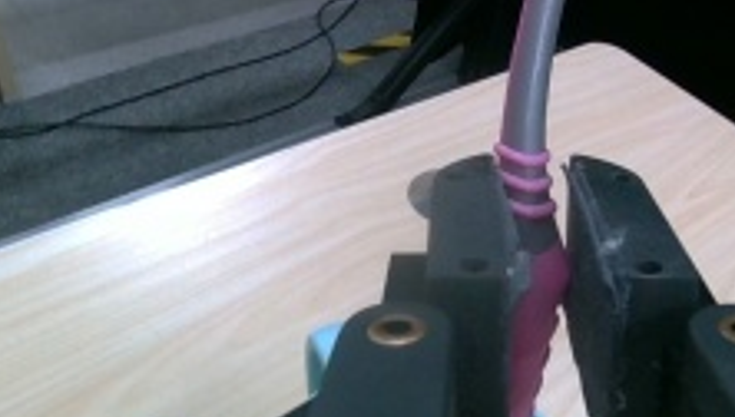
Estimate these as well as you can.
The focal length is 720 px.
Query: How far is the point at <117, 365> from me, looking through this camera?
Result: That's 0.342 m.
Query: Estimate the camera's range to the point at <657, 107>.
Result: I'd say 0.529 m.
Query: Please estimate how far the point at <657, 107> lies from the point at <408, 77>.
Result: About 1.046 m, straight-line.
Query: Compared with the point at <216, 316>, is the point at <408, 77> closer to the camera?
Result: Nope
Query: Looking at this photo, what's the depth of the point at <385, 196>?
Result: That's 0.434 m.
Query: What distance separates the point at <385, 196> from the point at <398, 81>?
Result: About 1.140 m.
